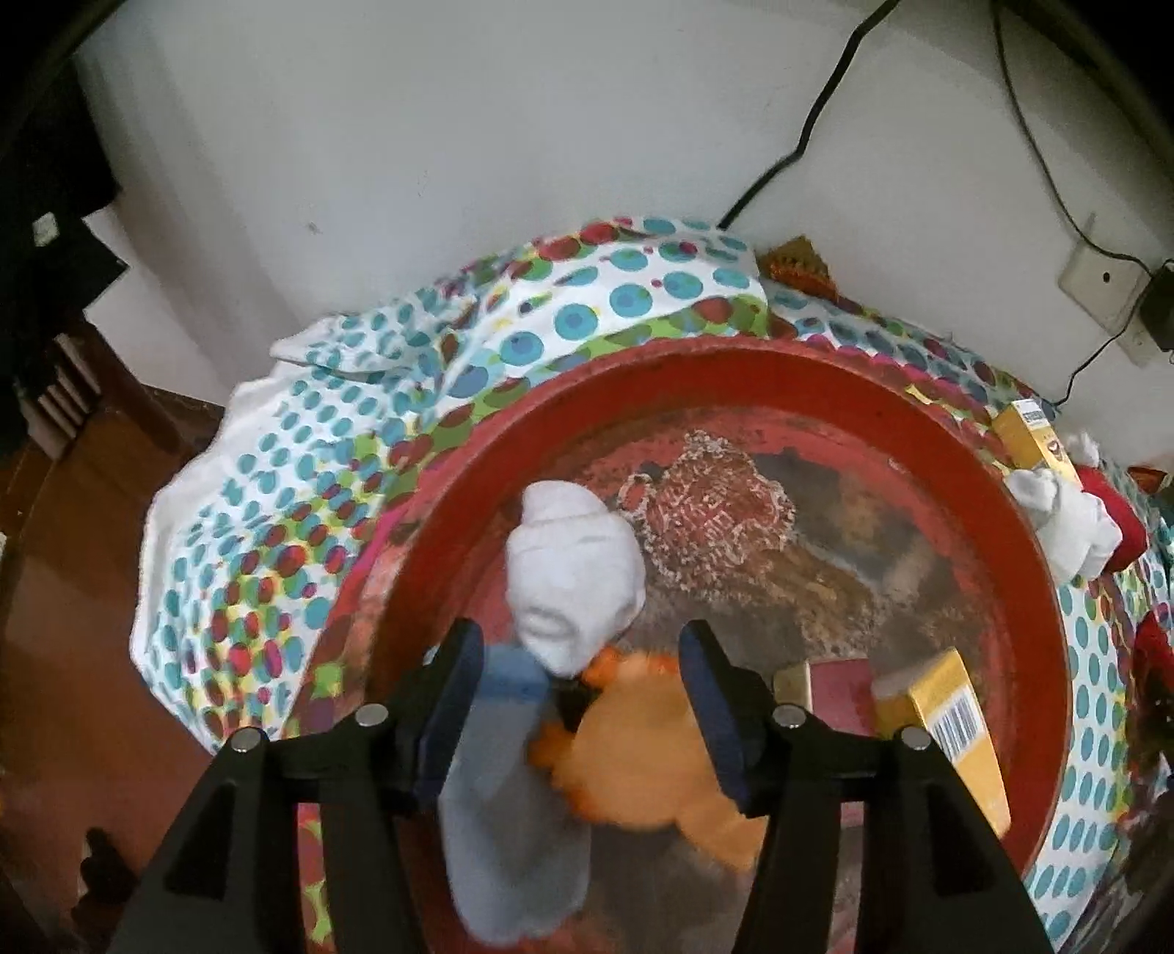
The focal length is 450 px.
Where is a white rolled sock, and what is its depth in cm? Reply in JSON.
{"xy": [573, 566], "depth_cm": 14.2}
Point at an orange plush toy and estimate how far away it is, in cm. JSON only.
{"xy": [646, 742], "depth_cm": 11.3}
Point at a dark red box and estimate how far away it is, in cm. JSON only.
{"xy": [837, 690], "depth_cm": 12.8}
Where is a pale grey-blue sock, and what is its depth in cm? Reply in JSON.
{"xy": [507, 808], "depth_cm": 10.5}
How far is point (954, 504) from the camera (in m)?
0.19
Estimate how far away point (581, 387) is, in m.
0.18
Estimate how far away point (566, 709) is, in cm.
13.6
